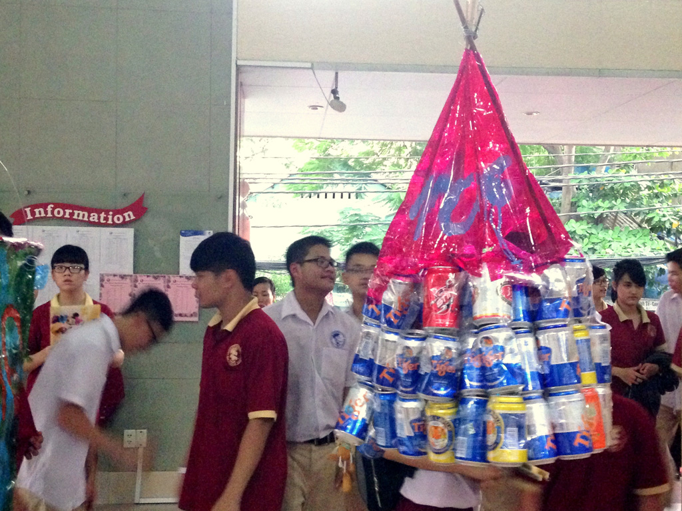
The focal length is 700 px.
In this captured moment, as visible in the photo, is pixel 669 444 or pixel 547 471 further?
pixel 669 444

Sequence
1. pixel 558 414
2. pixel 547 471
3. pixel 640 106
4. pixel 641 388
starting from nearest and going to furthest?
pixel 558 414, pixel 547 471, pixel 641 388, pixel 640 106

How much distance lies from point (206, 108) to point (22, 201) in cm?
118

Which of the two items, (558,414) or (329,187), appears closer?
(558,414)

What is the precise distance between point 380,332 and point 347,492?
47.0 inches

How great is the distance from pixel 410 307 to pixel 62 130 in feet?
10.7

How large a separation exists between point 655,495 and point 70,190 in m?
3.47

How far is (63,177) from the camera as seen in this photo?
4055 millimetres

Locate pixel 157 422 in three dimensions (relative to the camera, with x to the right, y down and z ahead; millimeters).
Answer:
(-1067, 970, 4059)

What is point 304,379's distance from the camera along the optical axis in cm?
256

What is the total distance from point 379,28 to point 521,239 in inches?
121

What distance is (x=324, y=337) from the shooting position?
266 centimetres

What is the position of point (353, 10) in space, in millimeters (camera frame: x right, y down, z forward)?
(77, -1464, 4164)

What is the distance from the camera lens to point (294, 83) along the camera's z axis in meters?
4.49

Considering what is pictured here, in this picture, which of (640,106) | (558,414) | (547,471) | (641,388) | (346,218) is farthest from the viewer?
(346,218)

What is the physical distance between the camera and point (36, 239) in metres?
4.04

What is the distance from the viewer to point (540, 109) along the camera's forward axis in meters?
5.24

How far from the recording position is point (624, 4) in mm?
4262

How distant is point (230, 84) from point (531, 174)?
2948mm

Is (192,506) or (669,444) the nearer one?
(192,506)

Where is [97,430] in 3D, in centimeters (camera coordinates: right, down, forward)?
(-68, 49, 196)

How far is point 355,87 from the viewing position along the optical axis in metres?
4.62

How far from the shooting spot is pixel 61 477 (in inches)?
78.8
